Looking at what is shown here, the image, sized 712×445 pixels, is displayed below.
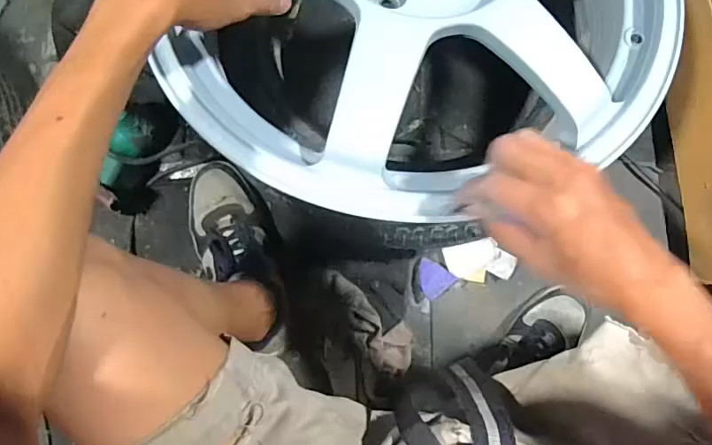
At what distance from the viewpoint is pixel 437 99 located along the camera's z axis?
752mm

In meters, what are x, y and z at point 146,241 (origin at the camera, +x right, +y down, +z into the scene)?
(-0.308, 0.018, 0.757)

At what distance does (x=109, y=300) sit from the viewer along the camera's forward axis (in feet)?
0.93

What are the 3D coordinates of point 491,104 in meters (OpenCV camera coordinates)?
(0.194, -0.179, 0.775)

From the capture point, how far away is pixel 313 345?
73.4 cm

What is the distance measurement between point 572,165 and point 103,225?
644 mm

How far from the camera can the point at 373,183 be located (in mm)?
401

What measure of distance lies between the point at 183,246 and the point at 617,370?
58.9cm

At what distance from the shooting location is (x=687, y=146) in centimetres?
69.6

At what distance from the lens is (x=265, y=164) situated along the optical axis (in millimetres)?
391

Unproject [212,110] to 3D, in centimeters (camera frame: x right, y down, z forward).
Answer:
(-10.9, -8.7, 39.6)

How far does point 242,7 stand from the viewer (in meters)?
0.34

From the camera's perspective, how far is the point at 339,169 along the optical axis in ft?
1.31

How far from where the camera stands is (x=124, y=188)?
0.74 meters
